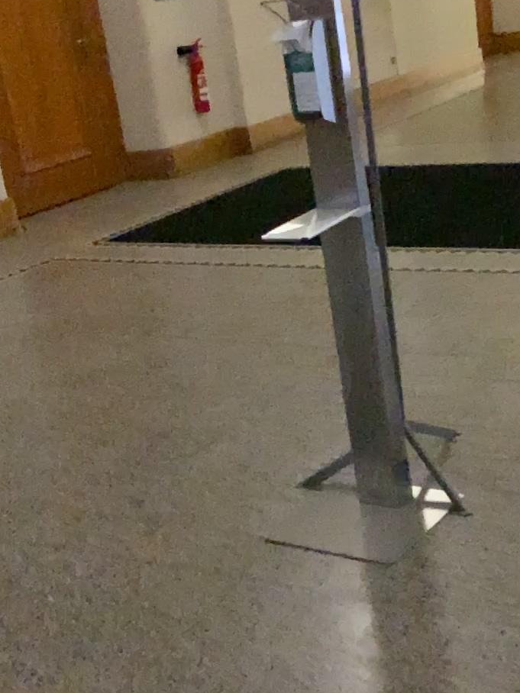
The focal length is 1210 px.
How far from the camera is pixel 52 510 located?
355 cm

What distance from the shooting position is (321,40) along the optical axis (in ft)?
9.26

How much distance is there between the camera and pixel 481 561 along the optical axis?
289 centimetres

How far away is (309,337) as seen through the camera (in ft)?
15.4

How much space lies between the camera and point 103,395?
4.41 metres

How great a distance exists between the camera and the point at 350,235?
3047 millimetres

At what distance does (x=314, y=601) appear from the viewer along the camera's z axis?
2.84 metres

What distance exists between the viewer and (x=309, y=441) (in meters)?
3.74

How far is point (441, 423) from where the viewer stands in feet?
12.1
